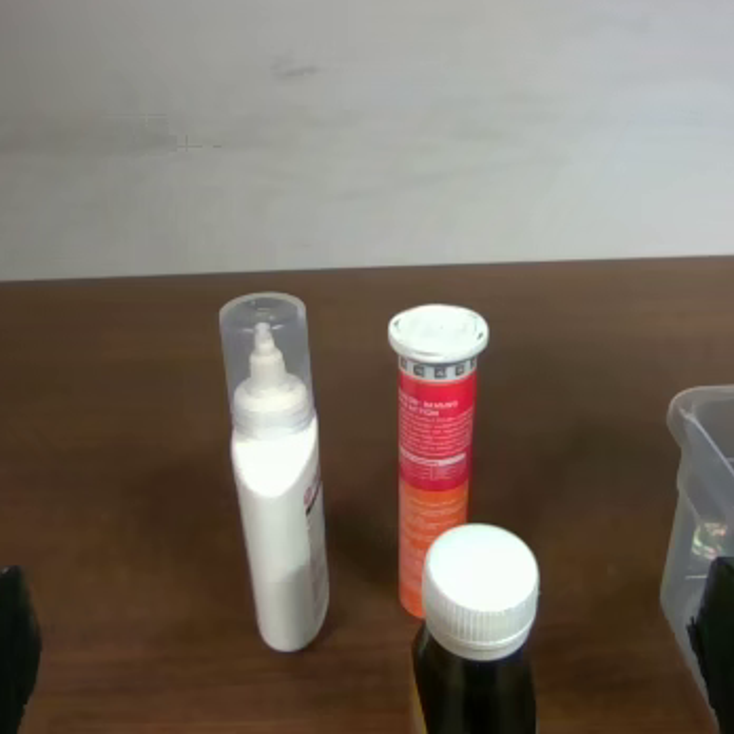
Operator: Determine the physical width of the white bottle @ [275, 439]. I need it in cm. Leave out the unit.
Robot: 2.8
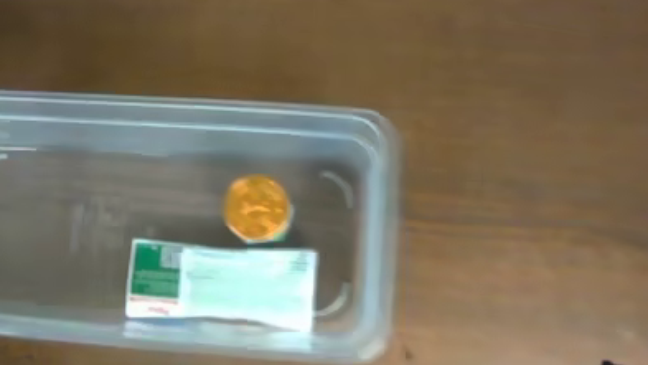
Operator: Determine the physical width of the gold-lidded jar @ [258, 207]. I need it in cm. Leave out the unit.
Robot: 4.2
